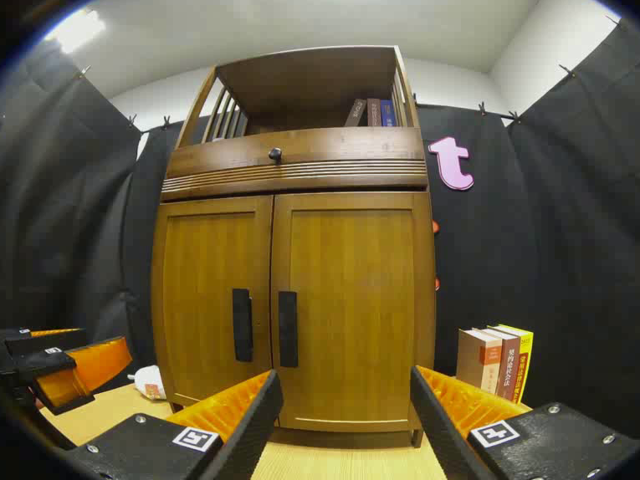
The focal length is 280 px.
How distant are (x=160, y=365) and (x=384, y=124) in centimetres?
98.7

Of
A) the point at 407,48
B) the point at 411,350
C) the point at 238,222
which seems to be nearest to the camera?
the point at 411,350

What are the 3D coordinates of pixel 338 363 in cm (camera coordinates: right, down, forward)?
(2.9, 25.1, 43.5)

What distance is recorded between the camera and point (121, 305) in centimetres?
97.0

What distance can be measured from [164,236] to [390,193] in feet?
1.600

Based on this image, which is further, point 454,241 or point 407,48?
point 407,48

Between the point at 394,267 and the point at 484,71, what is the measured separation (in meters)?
2.708

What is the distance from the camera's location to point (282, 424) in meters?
0.427

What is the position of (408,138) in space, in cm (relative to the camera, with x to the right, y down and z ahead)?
(18.1, -24.3, 50.2)

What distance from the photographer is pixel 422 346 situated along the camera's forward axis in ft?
1.348

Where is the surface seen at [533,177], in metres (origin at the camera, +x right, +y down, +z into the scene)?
(0.987, -0.344, 0.929)

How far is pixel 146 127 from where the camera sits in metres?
1.246

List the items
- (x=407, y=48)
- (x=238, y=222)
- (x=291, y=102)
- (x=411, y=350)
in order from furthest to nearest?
(x=407, y=48)
(x=291, y=102)
(x=238, y=222)
(x=411, y=350)

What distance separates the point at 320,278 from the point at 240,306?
0.151m

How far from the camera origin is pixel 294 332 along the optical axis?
1.383 ft

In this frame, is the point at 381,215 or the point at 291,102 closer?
the point at 381,215

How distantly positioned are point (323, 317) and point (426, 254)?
0.220 m

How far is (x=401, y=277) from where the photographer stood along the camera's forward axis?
1.448ft

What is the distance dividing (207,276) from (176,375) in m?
0.287

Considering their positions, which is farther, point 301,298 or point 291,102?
point 291,102

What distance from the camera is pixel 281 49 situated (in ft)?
5.899

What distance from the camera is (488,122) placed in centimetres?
106.8

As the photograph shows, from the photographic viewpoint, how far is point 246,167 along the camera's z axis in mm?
537
